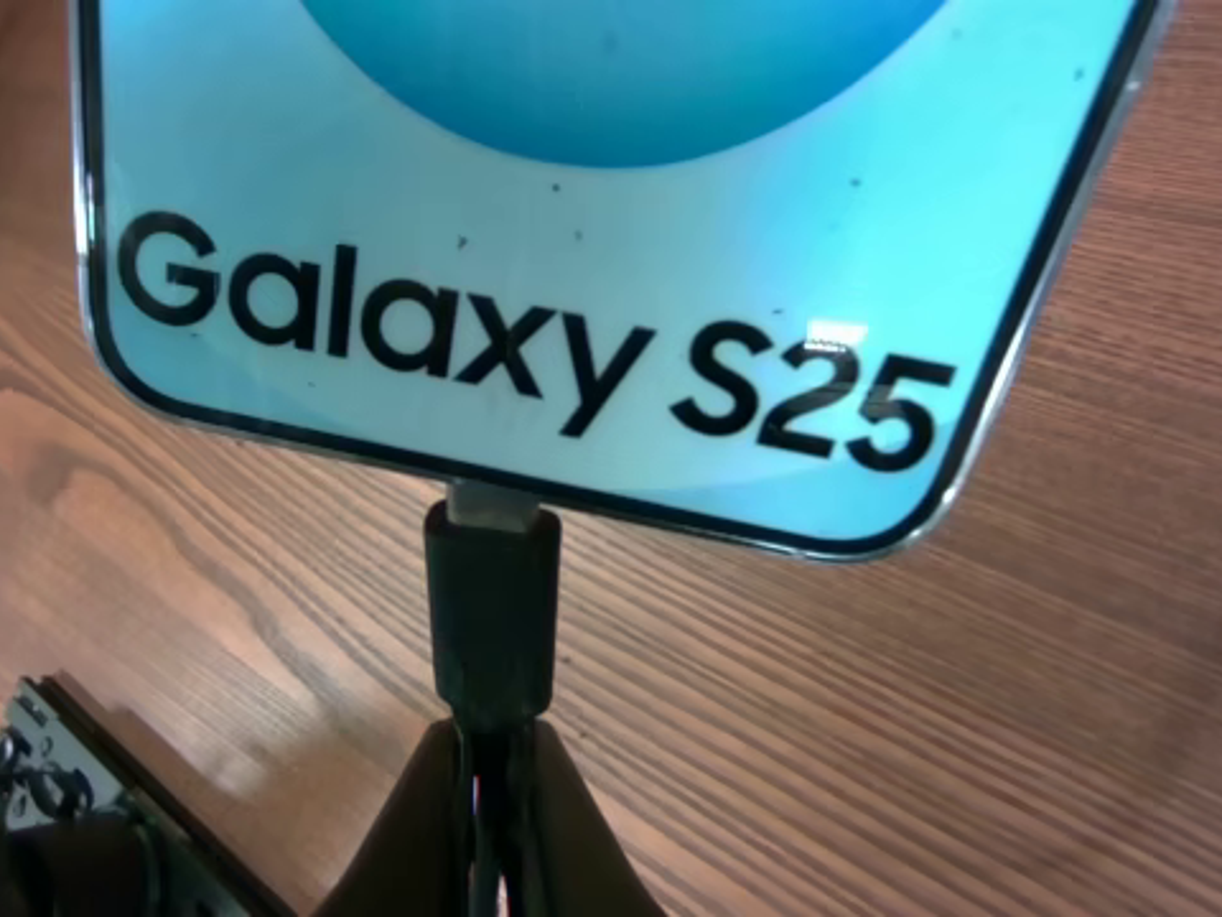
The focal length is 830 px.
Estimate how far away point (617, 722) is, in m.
0.33
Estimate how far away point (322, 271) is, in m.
0.06
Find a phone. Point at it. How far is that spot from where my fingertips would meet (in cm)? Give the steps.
Where the fingertips would meet: pixel (491, 760), depth ~ 9.5 cm
Phone: pixel (607, 255), depth ~ 5.8 cm
Ahead = object depth - fingertip depth = 5.8 - 9.5 = -3.7 cm
Right of the fingertips ~ 0.8 cm
Down from the fingertips ~ -4.9 cm
Total distance = sqrt(ahead**2 + right**2 + down**2) = sqrt((-3.7)**2 + 0.8**2 + (-4.9)**2) = 6.2 cm
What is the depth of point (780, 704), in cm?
30.7
